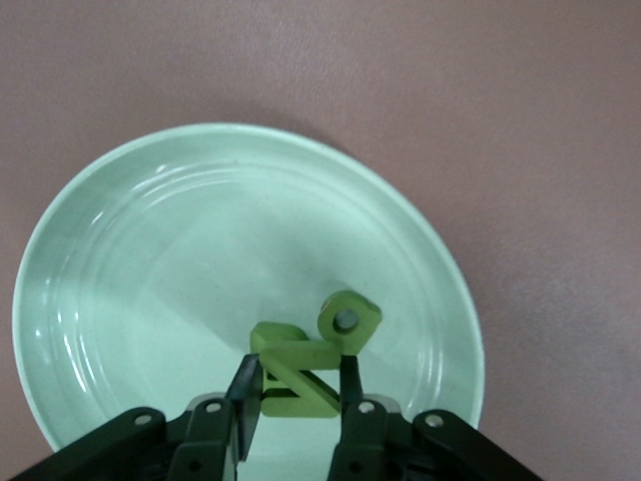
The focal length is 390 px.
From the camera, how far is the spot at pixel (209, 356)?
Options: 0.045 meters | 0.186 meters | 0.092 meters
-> 0.186 meters
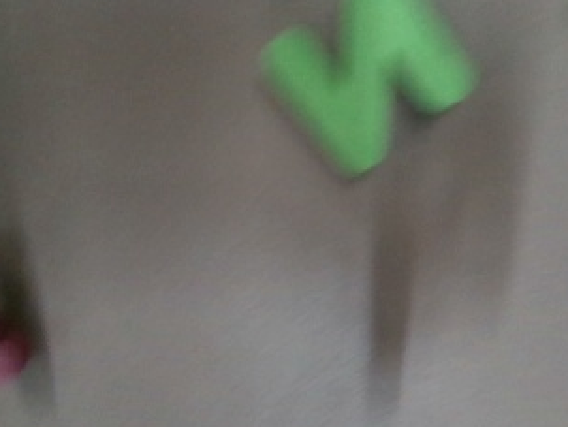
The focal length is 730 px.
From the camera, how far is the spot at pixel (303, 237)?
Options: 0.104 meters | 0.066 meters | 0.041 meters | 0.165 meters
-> 0.165 meters
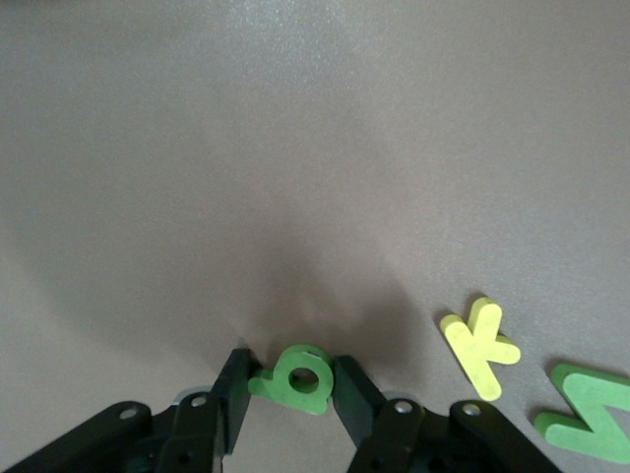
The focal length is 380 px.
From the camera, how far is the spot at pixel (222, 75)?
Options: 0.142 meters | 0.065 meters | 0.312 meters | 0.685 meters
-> 0.142 meters
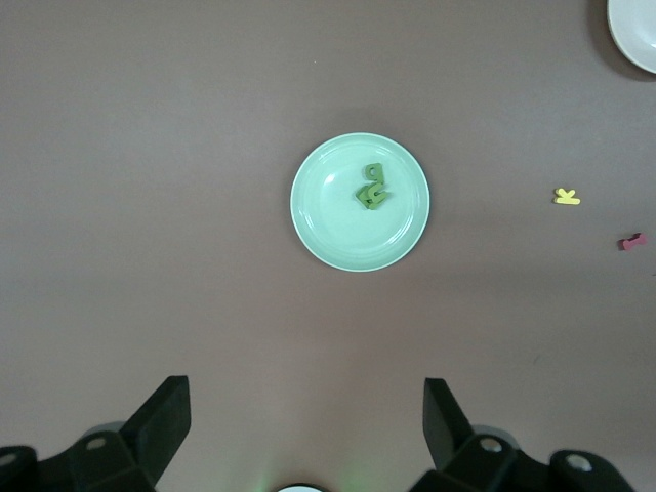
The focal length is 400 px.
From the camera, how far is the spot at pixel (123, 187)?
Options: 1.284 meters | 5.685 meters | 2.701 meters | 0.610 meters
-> 0.610 meters
